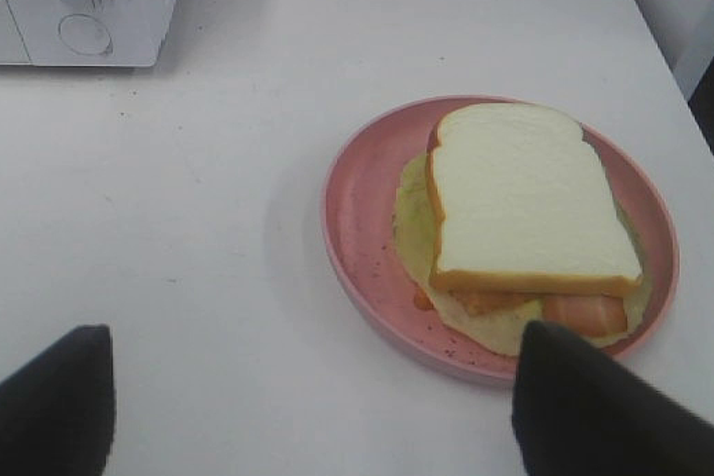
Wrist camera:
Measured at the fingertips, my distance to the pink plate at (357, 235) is 30.7 cm.
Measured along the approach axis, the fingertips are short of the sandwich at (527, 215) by 25.0 cm.
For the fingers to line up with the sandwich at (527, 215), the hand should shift 12.4 cm to the right.
